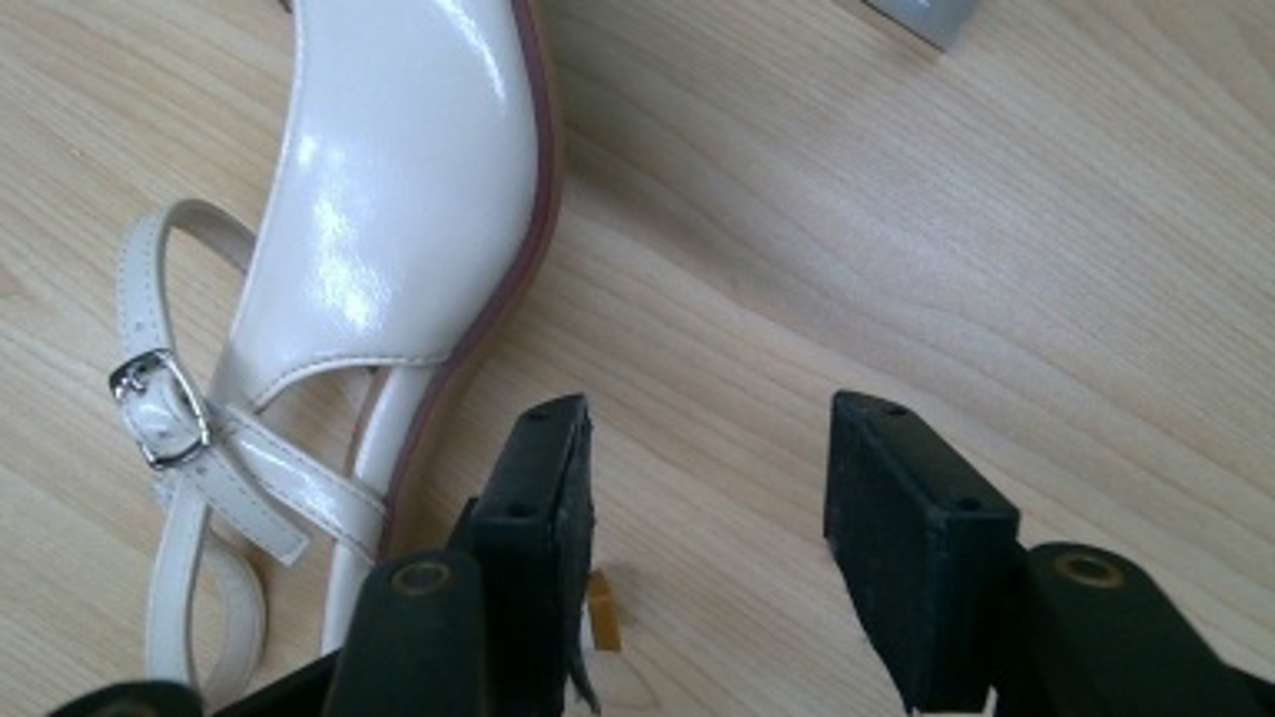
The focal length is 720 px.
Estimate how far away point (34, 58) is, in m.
0.189
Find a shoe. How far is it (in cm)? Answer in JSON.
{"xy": [390, 263], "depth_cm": 12.1}
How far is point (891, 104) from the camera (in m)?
0.191
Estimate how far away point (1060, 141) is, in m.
0.191
